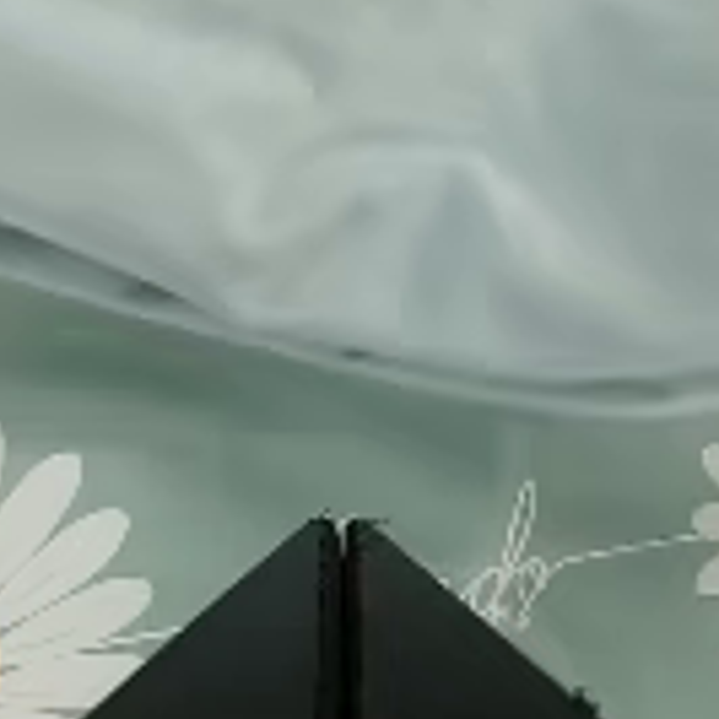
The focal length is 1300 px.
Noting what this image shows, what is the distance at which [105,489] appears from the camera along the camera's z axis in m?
0.31

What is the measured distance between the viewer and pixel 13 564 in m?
0.30

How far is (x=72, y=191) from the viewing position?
308mm

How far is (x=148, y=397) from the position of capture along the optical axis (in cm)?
32.0

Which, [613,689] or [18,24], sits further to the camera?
[613,689]

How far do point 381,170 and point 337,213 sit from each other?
1.8 centimetres

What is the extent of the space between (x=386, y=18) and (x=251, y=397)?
10.9 centimetres

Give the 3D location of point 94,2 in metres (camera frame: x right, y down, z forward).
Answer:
(-0.063, -0.085, 0.309)

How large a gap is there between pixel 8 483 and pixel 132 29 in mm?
113

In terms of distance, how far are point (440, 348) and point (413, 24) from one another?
90 mm

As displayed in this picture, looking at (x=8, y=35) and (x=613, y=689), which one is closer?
(x=8, y=35)

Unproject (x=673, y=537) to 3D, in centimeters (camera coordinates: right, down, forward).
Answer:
(10.1, 5.8, 42.0)

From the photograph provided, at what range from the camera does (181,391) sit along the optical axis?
1.065ft

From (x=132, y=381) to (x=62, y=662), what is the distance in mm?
69

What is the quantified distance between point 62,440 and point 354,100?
0.393ft

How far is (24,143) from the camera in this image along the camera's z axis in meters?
0.30

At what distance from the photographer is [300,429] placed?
0.34 meters

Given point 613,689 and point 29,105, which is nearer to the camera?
point 29,105

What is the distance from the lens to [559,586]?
0.39 meters

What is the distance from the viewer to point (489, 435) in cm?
37.8

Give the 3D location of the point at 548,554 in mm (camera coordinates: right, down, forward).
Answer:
(57, 59, 392)
